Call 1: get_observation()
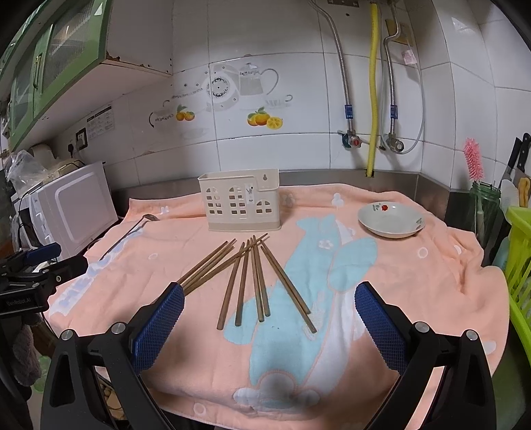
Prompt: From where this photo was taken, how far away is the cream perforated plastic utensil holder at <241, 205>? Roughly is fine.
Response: It's about 50cm away.

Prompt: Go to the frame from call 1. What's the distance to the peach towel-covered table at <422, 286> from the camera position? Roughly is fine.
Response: Roughly 27cm.

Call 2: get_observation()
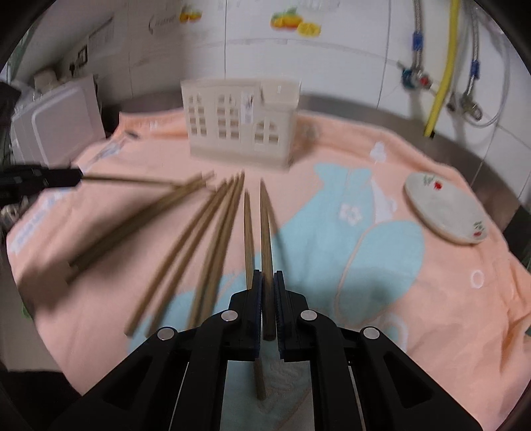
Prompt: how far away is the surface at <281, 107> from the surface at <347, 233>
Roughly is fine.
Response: Approximately 19cm.

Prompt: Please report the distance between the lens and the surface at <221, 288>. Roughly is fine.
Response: I'd say 17cm.

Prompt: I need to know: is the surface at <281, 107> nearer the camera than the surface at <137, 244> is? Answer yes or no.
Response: No.

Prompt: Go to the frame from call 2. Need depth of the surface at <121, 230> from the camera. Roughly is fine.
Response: About 22cm from the camera.

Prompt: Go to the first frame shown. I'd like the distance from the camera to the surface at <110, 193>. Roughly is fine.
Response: The camera is 62cm from the surface at <110, 193>.

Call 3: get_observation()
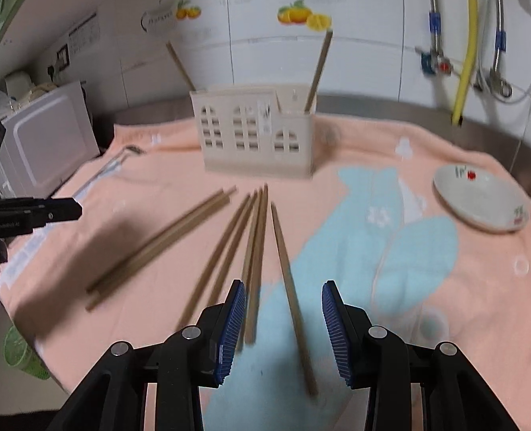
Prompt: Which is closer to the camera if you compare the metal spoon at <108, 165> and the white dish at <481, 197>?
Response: Going with the white dish.

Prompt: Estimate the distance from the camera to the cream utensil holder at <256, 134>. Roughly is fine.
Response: About 35cm.

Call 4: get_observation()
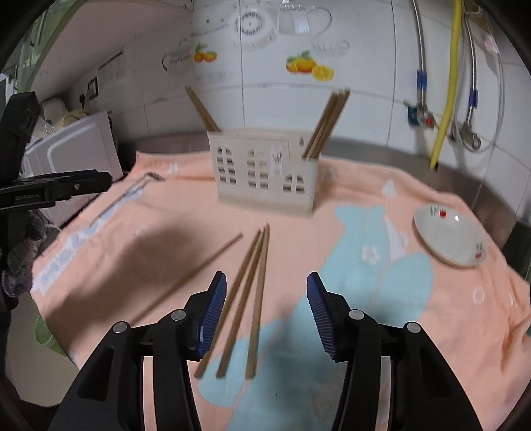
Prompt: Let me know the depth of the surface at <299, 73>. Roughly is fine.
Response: 33cm or so.

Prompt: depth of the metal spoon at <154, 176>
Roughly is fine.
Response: Roughly 47cm.

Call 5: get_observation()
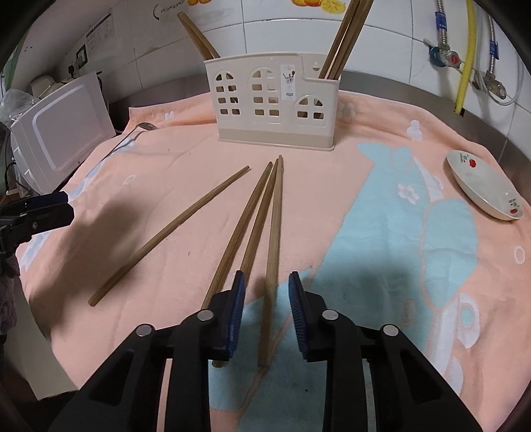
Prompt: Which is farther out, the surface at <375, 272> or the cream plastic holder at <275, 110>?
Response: The cream plastic holder at <275, 110> is deeper.

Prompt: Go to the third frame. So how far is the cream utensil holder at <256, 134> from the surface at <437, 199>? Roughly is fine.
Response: It's about 30cm.

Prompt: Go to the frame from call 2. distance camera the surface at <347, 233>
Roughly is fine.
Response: That's 23cm.

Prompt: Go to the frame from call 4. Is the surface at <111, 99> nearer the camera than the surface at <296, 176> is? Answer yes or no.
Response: No.

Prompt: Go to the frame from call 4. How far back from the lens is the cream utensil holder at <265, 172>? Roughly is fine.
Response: I'd estimate 33cm.

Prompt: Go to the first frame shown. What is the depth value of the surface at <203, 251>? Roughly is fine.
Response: Maybe 46cm.

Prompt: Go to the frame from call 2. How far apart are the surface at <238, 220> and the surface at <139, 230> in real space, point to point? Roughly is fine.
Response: Straight line: 13cm.

